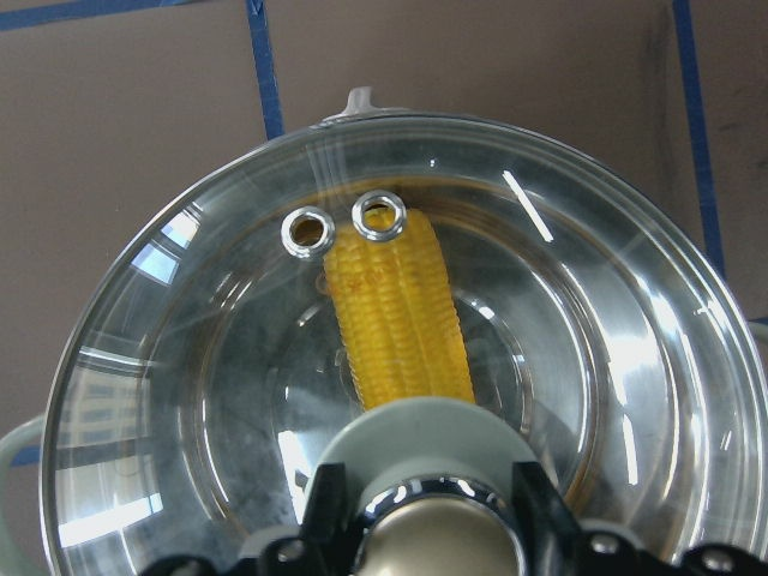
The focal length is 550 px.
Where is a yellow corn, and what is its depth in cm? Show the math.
Position in the image: (388, 287)
Endpoints: (341, 329), (452, 302)
Span in the image = sqrt((452 - 341)**2 + (329 - 302)**2) = 114 px
Real span ~ 4.8 cm
Distance = focal length * real span / span in the image = 550 * 4.8 / 114 = 23.2 cm
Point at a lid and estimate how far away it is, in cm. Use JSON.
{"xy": [204, 393], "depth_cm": 23.0}
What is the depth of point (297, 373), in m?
0.276
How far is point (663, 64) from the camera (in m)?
0.319
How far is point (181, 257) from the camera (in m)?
0.192
